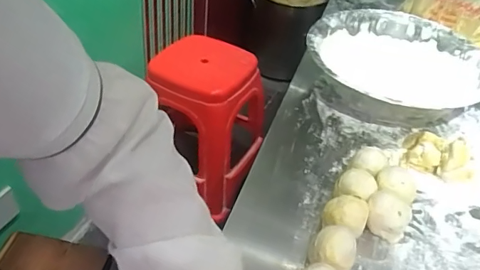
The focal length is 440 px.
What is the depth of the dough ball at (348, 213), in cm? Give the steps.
Edges: (323, 208), (366, 221)
Physical span ≈ 5.1 cm
Span in the image = sqrt((366 - 323)^2 + (221 - 208)^2) = 45 px
Depth = focal length * physical span / span in the image = 440 * 5.1 / 45 = 49.9 cm
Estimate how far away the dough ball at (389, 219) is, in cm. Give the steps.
Edges: (367, 201), (409, 222)
Physical span ≈ 5.5 cm
Span in the image = sqrt((409 - 367)^2 + (222 - 201)^2) = 47 px
Depth = focal length * physical span / span in the image = 440 * 5.5 / 47 = 51.5 cm
